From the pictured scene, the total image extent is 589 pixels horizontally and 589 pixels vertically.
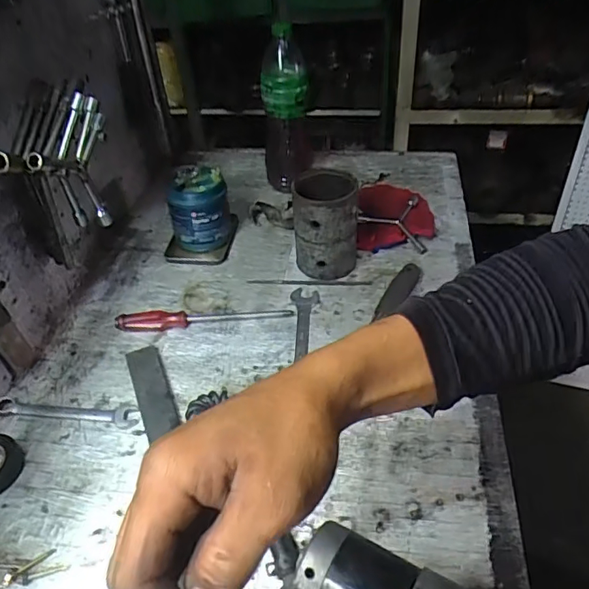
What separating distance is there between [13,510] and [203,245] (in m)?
0.434

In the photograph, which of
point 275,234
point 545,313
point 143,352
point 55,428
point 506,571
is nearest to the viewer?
point 545,313

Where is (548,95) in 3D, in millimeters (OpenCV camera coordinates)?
(708, -556, 1418)

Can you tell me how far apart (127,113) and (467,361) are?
2.537ft

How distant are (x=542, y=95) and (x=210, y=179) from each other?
42.59 inches

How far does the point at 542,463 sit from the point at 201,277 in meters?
1.221

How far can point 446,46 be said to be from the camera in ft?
5.095

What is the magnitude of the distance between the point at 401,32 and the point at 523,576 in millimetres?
1345

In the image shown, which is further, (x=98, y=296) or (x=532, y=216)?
(x=532, y=216)

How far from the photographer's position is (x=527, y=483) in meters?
1.452

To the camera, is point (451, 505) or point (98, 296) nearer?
point (451, 505)

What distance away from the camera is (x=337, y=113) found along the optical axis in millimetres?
1717

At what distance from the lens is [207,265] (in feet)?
2.607

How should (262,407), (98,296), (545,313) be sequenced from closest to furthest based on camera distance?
1. (262,407)
2. (545,313)
3. (98,296)

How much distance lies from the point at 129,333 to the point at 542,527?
50.25 inches

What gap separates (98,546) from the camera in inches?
19.14

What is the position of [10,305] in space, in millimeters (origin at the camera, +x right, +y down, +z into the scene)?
(-344, 14, 616)

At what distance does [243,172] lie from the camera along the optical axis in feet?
3.302

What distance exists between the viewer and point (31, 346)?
2.172 ft

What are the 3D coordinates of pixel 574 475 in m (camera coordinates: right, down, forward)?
(0.799, 0.514, 1.450)

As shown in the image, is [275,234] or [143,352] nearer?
[143,352]

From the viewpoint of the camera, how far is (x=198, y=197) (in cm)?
74.8

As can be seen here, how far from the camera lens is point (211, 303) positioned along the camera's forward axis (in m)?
0.730
